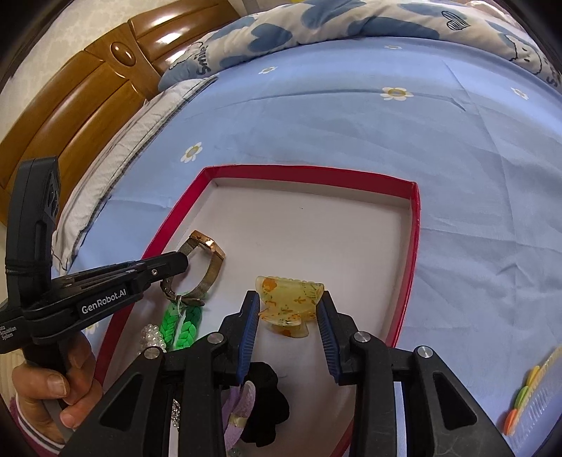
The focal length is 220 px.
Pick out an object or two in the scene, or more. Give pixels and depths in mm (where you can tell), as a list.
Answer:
- green braided band [185, 326]
- wooden headboard [70, 105]
- tray [316, 173]: 165 mm
- translucent yellow hair clip [288, 304]: 118 mm
- black scrunchie [269, 397]: 94 mm
- purple clip [242, 411]: 81 mm

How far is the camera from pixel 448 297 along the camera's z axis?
0.105 meters

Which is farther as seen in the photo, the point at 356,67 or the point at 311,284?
the point at 356,67

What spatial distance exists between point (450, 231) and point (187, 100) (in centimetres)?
70.4

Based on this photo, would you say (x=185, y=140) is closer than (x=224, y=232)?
No

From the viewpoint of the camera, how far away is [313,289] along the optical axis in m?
0.115

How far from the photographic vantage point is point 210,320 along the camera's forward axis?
5.92 inches

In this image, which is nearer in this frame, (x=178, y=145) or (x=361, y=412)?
(x=361, y=412)

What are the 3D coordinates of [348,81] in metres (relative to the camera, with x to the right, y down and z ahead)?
(0.100, -0.254, 0.264)

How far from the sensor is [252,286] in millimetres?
154

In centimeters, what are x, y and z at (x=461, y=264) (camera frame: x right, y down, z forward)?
(11.9, 1.6, 11.0)

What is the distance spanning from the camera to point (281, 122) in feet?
0.833

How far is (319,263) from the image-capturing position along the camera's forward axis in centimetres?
14.7

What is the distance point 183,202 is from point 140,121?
0.490m

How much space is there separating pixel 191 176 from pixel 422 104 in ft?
1.048

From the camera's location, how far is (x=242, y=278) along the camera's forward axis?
160 millimetres

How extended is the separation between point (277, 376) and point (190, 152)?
0.336 m

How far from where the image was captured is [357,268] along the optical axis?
13.6 centimetres
